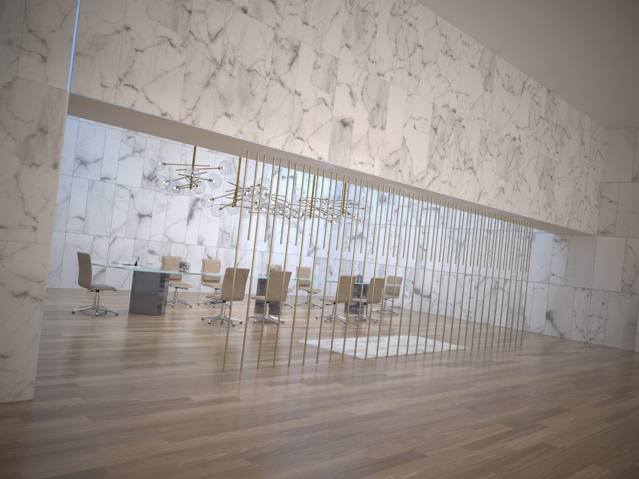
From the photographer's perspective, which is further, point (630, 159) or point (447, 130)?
point (630, 159)

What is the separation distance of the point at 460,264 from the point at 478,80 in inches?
292

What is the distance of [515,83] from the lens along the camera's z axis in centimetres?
972

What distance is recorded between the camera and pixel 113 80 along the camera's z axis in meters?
4.74

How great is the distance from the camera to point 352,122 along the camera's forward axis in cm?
686

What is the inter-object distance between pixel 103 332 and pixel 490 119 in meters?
6.85

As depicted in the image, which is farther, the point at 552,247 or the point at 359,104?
the point at 552,247

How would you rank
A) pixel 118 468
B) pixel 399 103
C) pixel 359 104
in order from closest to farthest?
pixel 118 468, pixel 359 104, pixel 399 103

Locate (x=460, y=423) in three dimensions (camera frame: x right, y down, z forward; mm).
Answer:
(1291, 1686, 5078)

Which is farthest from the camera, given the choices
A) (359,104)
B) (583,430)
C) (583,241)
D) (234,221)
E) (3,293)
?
(234,221)

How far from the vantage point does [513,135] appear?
32.0ft

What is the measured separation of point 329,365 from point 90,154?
27.6ft

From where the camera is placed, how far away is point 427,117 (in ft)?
26.0

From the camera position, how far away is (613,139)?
1283cm

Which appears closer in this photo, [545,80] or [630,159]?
[545,80]

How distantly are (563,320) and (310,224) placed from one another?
7813 millimetres

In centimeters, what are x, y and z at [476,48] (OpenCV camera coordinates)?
(248, -302, 875)

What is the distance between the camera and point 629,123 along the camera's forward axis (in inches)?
482

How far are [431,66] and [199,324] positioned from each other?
550 centimetres

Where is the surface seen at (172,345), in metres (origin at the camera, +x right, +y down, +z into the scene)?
(-1.92, 1.39, 7.21)

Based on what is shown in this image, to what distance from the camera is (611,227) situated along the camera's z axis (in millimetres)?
12694

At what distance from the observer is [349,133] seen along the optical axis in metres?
6.82

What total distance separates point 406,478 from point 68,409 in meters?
2.61
